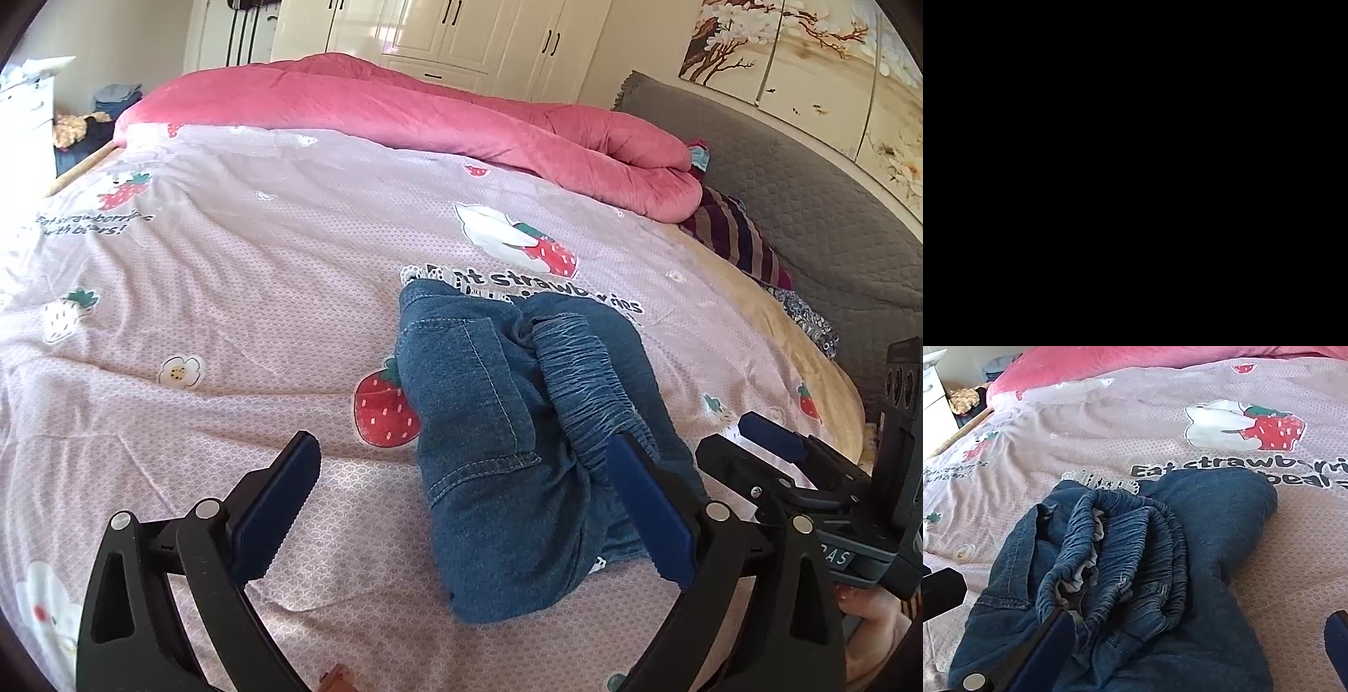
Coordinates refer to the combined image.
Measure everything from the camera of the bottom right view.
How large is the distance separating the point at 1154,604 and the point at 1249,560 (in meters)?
0.087

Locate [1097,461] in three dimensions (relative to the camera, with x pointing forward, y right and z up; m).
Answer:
(0.405, -0.048, 0.072)

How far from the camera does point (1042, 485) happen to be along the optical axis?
1.318ft

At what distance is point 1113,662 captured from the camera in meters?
0.160

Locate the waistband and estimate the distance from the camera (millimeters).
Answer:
(1123,542), 184 millimeters

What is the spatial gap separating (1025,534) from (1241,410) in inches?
12.12

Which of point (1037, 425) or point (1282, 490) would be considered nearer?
point (1282, 490)

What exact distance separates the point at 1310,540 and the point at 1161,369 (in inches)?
21.50

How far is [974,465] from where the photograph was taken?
1.874ft

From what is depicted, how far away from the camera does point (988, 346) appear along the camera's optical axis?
2204mm

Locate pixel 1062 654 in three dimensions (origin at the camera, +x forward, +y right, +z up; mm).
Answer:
(103, -26, -45)

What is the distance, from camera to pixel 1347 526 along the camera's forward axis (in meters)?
0.202

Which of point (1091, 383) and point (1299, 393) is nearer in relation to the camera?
point (1299, 393)

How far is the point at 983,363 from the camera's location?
2.184 metres

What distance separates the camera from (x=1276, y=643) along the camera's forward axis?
156mm

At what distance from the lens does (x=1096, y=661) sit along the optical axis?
16.2cm

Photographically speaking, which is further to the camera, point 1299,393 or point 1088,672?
point 1299,393

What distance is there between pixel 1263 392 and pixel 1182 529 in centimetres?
32.5
